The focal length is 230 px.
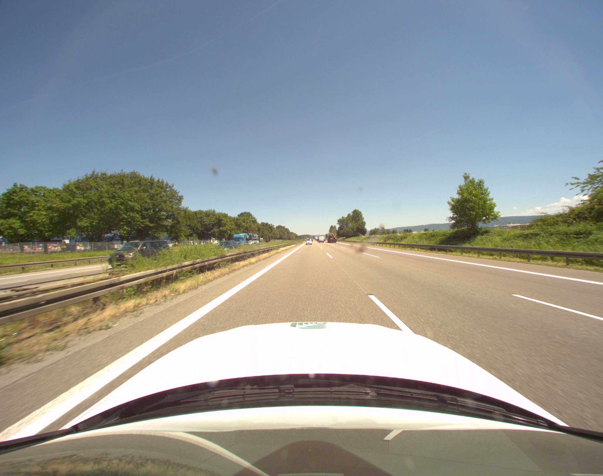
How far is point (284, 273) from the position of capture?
10129mm

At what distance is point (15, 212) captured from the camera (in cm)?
5054

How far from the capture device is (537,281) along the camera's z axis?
752 centimetres

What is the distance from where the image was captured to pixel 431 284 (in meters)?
7.22

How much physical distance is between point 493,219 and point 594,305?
21808 mm

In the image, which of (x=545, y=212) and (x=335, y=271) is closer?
(x=335, y=271)

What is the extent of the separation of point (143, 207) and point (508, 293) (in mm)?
57569

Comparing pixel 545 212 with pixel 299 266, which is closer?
pixel 299 266

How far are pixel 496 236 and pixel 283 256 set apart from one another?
19.1 metres

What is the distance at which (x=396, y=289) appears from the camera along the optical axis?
21.5 feet

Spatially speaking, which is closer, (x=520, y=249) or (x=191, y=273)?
(x=191, y=273)

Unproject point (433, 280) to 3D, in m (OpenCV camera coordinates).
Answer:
(4.47, 1.52, 7.88)

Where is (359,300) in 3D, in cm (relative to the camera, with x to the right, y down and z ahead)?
(131, 154, 554)

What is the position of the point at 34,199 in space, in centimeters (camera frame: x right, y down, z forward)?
(-5523, -753, 4596)

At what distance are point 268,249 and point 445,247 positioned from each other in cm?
1795

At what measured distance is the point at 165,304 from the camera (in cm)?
551

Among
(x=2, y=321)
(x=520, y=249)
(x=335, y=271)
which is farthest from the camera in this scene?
(x=520, y=249)

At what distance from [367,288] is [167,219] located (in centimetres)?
6091

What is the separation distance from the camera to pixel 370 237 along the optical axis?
63.0 m

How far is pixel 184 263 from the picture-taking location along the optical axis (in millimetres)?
8042

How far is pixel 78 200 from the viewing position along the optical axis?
37.7 meters

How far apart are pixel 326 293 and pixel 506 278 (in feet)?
22.7

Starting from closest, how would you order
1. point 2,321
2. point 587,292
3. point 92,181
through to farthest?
point 2,321, point 587,292, point 92,181
